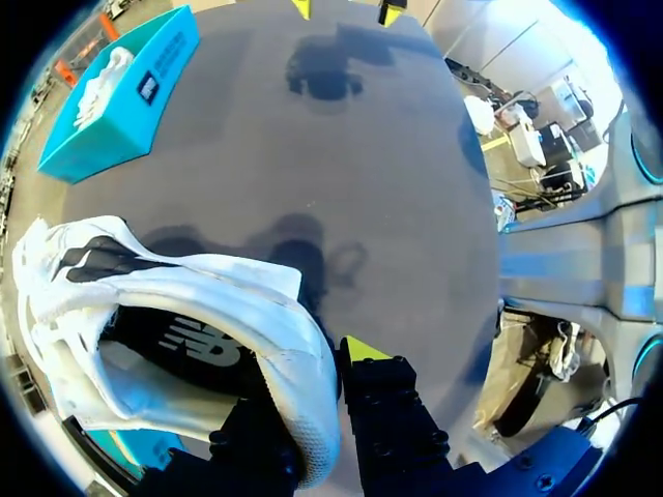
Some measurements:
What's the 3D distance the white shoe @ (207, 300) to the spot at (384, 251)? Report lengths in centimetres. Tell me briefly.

~26.4 cm

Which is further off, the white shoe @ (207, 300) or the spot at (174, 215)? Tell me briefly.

The spot at (174, 215).

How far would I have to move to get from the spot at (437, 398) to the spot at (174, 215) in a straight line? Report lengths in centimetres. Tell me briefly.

Approximately 54.1 cm.

